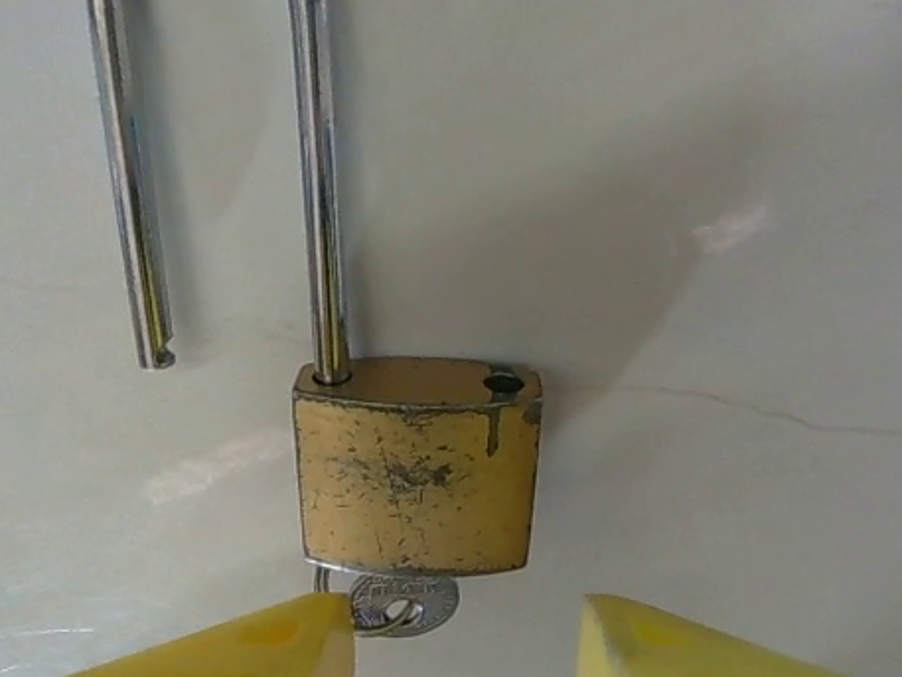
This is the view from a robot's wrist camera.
1. The gripper needs to line up with the key at (403,602); what side-to-side move does that take, in meters? Round it.
0.01 metres to the left.
2. For alignment with the padlock at (415,466), how should the TCP move sideways and vertically in the tool frame, in meters? Round it.
0.01 metres to the left, then 0.02 metres up.
